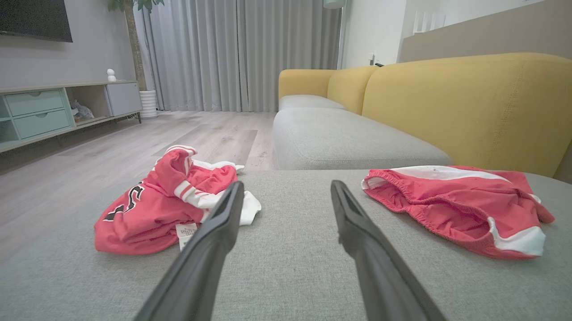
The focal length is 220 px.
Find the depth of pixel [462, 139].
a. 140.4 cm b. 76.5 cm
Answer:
b
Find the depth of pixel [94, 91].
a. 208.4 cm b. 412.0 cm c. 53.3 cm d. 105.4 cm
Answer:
a
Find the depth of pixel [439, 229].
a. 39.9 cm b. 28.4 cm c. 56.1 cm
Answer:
b
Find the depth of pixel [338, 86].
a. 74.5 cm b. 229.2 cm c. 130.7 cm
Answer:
b
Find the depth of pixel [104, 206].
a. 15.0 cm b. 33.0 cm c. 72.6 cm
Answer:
b
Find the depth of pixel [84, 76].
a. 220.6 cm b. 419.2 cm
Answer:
a
